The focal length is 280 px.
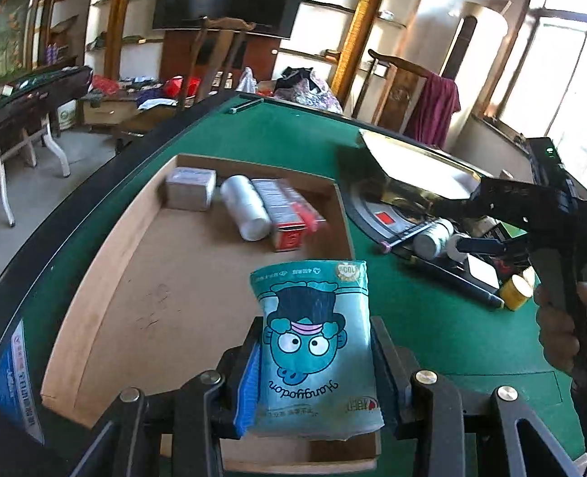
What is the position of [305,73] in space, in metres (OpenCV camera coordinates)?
(0.058, -1.145, 1.683)

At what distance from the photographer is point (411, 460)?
142mm

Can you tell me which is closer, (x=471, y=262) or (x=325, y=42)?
(x=471, y=262)

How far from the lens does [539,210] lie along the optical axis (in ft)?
0.494

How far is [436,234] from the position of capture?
0.308m

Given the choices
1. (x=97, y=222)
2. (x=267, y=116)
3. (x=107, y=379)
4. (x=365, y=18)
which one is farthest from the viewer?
(x=365, y=18)

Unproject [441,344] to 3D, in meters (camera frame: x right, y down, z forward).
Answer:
(0.143, 0.103, 0.228)

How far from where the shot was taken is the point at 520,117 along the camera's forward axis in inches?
53.06

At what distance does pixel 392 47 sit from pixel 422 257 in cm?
220.2

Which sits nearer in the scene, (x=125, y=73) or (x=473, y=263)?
(x=473, y=263)

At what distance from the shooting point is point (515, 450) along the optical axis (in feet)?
0.110

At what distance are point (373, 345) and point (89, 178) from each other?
386mm

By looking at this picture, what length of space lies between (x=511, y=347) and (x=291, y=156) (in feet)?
1.407

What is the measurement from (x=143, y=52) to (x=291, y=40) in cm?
140.7

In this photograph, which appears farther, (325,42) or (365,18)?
(325,42)

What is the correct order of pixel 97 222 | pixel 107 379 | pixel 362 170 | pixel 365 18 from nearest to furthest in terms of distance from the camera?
1. pixel 107 379
2. pixel 97 222
3. pixel 362 170
4. pixel 365 18

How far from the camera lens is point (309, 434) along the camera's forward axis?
76mm

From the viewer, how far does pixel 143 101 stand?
1.772 meters

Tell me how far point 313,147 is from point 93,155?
2.010m

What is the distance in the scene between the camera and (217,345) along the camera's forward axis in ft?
0.612

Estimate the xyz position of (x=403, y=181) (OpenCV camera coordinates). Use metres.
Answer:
(0.161, -0.086, 0.381)

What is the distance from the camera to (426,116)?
3.819 ft

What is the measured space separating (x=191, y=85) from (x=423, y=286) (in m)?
2.189
